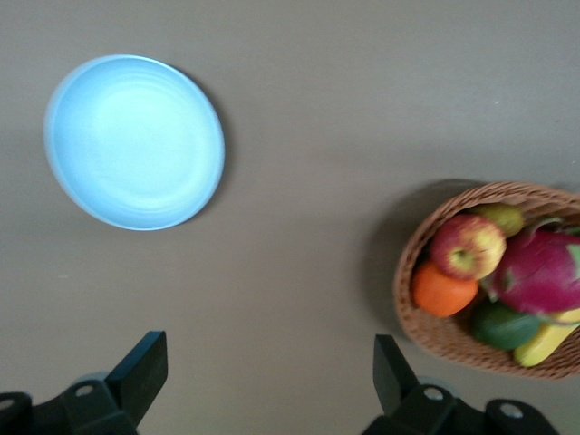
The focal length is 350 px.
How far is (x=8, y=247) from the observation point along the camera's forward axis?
0.454 metres

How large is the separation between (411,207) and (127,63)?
1.251 feet

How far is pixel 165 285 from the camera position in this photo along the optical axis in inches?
18.80

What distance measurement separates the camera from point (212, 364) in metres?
0.513

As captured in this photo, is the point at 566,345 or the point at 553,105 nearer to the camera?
the point at 553,105

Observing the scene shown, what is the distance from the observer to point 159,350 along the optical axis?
5.70 inches

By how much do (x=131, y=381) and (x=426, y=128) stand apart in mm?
422

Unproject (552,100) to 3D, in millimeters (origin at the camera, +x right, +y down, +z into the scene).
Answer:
(322, -150, 432)

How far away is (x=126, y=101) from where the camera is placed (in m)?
0.407

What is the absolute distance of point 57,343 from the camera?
0.494 meters

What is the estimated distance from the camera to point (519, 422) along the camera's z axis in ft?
0.297

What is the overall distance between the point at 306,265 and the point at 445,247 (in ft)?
0.588

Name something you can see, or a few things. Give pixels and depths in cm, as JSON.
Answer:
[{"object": "banana", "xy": [548, 341], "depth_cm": 44.4}, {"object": "apple", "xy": [467, 247], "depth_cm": 36.5}]

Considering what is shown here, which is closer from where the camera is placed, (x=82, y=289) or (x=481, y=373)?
(x=82, y=289)

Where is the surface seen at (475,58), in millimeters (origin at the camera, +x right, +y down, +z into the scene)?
(217, -194, 415)

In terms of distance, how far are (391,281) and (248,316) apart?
207 millimetres

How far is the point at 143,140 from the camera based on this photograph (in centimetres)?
41.9
